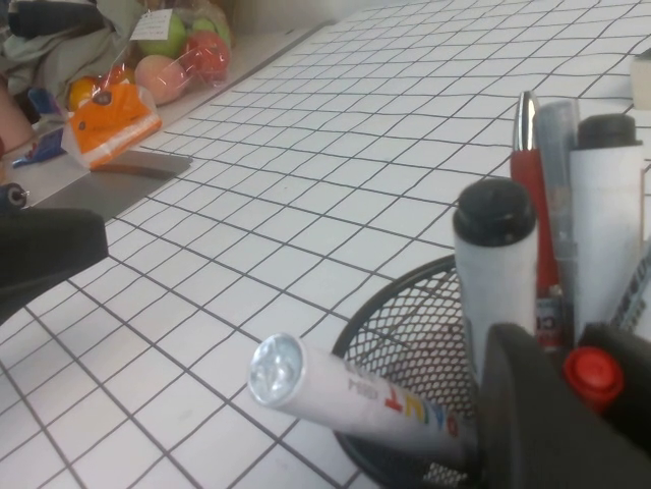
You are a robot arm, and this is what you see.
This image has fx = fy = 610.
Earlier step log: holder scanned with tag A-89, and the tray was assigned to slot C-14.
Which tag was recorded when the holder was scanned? A-89
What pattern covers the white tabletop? A grid of dark lines
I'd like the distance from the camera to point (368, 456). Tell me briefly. Roughly 14.5 centimeters from the viewpoint.
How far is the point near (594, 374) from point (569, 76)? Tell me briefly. About 47.6 centimeters apart.
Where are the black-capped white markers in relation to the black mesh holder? The black-capped white markers are standing in the black mesh holder.
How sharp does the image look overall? It is somewhat soft and blurry rather than crisp.
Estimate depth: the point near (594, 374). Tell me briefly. About 11.0 centimeters.
